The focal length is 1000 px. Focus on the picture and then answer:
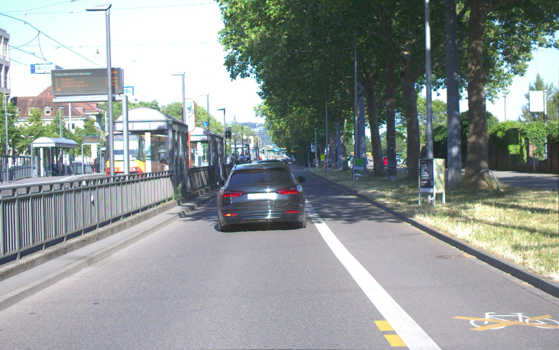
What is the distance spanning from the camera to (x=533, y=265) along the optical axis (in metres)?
12.8

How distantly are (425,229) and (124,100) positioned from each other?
7941 millimetres

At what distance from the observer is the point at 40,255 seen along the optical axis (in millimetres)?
13994

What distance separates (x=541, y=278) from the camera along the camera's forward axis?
11.6 metres

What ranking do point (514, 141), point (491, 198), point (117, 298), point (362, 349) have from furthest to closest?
point (514, 141), point (491, 198), point (117, 298), point (362, 349)

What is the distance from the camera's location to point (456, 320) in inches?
374

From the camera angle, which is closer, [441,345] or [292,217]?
[441,345]

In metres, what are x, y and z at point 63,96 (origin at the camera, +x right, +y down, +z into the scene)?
(-5.08, -1.76, 23.75)

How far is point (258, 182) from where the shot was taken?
65.5 feet

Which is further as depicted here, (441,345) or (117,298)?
(117,298)

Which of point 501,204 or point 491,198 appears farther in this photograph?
point 491,198

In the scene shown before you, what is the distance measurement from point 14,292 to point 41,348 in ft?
9.59

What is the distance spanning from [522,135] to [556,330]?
56176 mm

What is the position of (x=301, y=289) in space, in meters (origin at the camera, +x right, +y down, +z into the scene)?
(0.27, 1.36, 11.60)

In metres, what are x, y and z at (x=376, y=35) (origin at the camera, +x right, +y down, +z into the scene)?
(4.84, -6.57, 48.63)

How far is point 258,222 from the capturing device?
19774 mm

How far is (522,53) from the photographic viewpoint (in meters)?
50.7

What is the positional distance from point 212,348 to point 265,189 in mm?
11778

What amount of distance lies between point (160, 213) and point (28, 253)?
490 inches

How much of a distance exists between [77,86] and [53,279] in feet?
39.1

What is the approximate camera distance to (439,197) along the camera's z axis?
25.9 metres

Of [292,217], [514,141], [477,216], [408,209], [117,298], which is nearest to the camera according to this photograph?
[117,298]

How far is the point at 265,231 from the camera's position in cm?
2089
